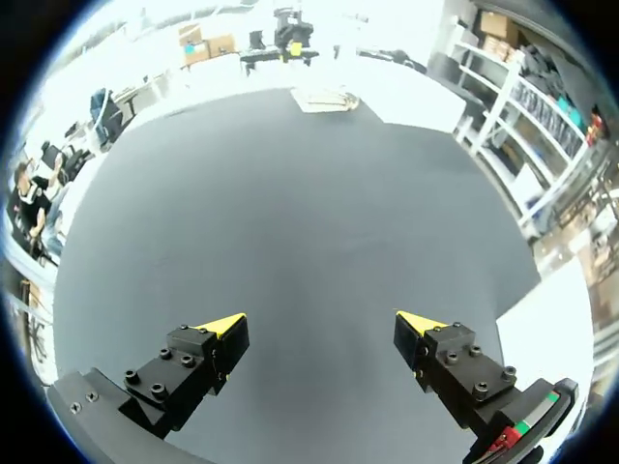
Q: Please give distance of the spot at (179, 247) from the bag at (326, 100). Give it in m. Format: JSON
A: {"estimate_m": 0.514}
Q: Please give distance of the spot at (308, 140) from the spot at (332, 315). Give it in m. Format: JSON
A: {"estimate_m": 0.358}
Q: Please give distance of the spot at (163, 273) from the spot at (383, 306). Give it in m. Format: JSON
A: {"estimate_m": 0.316}
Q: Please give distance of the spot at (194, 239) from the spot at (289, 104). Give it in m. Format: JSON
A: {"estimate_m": 0.478}
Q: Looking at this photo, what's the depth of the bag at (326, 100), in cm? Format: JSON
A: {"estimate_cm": 47.7}
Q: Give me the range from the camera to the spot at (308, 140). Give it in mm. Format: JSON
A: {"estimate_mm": 413}
